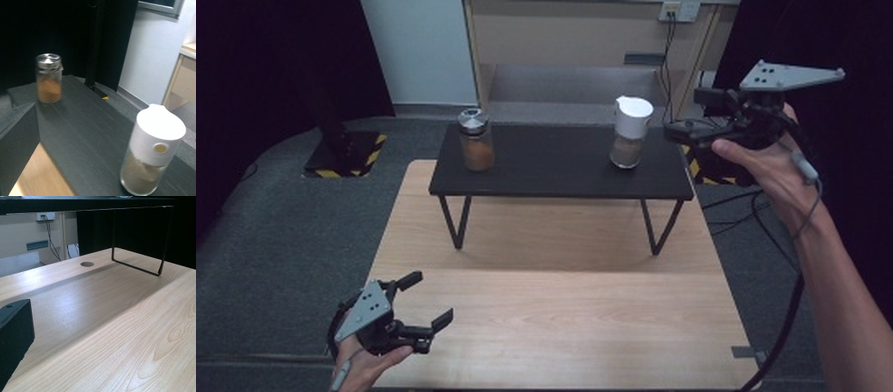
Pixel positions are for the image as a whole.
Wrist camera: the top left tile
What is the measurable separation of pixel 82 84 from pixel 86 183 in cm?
33.3

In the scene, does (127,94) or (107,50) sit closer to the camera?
(107,50)

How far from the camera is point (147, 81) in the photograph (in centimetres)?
195.5

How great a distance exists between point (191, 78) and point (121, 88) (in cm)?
85.4

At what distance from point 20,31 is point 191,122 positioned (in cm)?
188.1

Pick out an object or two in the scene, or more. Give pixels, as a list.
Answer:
- white-capped jar (151, 150)

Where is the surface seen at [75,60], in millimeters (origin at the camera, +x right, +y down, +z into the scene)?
(-169, -281, 1350)

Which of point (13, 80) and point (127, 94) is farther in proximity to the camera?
point (127, 94)

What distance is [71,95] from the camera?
0.498m

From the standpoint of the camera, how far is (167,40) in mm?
1648

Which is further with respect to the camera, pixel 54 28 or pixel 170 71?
pixel 170 71

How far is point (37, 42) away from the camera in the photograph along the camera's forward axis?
1.095 metres

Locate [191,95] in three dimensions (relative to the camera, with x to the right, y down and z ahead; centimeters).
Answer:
(87.6, -1.9, 163.7)

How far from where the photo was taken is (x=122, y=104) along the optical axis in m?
2.078

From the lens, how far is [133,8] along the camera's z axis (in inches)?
61.98

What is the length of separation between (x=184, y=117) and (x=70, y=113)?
193.6 centimetres

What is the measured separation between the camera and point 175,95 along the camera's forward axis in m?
1.955

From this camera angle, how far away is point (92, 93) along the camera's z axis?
0.526 meters
